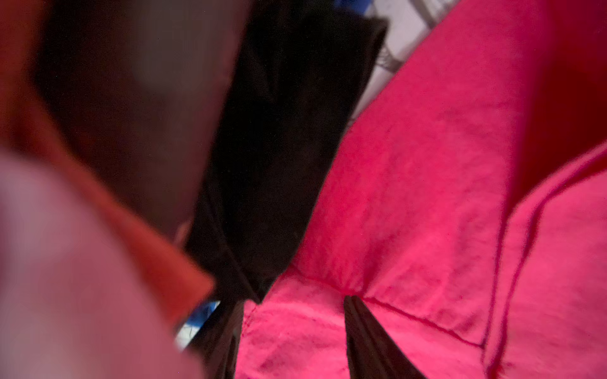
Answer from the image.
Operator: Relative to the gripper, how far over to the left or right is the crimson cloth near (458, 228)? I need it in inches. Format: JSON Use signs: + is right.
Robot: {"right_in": 3.0}
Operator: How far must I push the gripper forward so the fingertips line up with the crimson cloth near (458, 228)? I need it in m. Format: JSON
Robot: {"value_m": 0.017}
